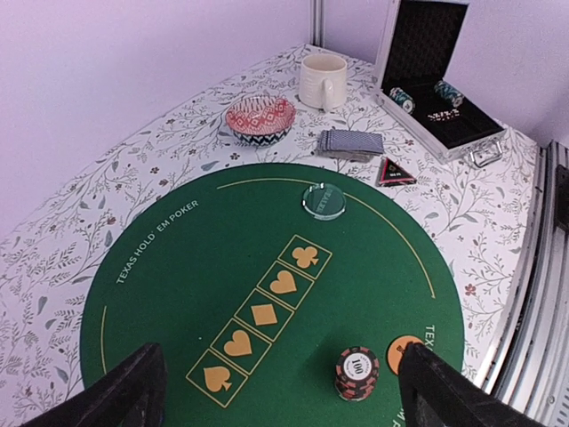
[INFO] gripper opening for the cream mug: 8.8 cm
